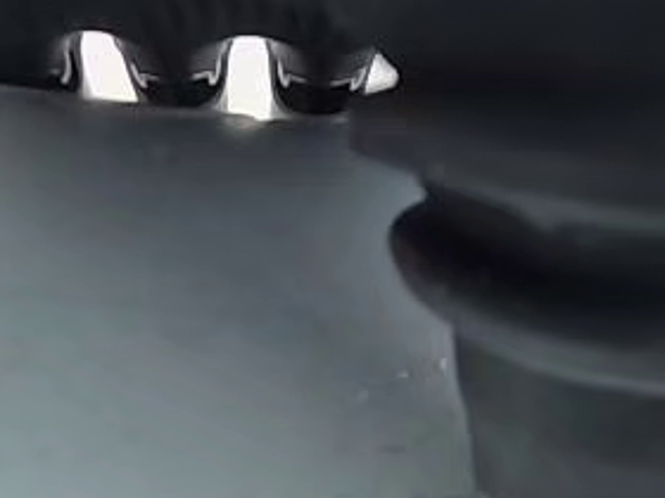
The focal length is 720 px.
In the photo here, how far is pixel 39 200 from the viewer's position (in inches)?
3.44

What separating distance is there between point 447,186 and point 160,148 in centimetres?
4.7

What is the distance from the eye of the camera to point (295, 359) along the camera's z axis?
3.19 inches

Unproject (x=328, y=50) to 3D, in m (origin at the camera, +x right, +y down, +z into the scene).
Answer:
(0.000, -0.025, 0.094)

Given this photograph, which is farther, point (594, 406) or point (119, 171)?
point (119, 171)

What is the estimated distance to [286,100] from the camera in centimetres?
12.0

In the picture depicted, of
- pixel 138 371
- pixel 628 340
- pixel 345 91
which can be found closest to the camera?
pixel 628 340

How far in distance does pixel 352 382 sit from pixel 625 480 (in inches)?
1.21

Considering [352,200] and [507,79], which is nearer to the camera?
[507,79]

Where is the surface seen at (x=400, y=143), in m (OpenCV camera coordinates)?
(0.006, -0.009, 0.063)

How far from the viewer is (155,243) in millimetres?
87

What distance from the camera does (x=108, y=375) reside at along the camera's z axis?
0.259ft

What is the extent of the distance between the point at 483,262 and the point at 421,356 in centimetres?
2.4

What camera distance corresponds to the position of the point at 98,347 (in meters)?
0.080

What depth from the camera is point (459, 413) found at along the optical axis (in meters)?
0.081

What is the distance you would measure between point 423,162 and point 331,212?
2.8 centimetres

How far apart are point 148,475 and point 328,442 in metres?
0.020

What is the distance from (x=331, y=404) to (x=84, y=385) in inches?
1.10

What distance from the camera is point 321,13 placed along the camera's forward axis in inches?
2.99

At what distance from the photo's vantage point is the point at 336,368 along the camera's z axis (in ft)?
0.266

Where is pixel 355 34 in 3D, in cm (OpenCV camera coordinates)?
(0.2, -1.9, 6.7)

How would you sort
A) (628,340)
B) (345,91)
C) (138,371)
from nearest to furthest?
(628,340) < (138,371) < (345,91)

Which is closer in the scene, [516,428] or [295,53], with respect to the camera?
[516,428]
